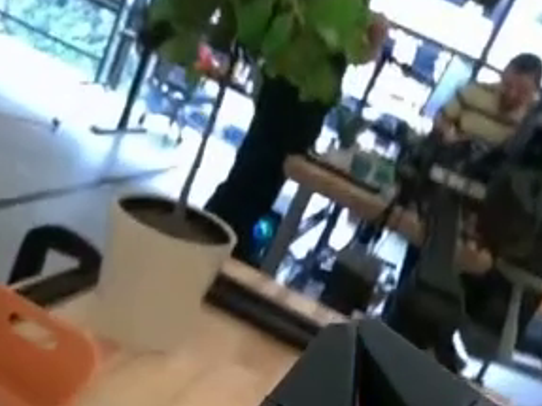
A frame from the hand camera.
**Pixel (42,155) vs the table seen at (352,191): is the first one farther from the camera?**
Yes

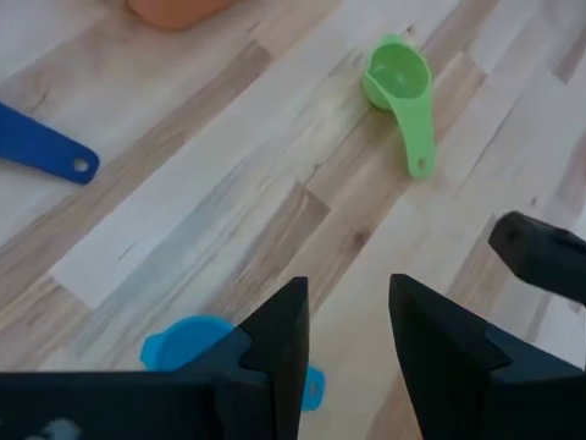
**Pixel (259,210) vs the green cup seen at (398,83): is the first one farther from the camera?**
No

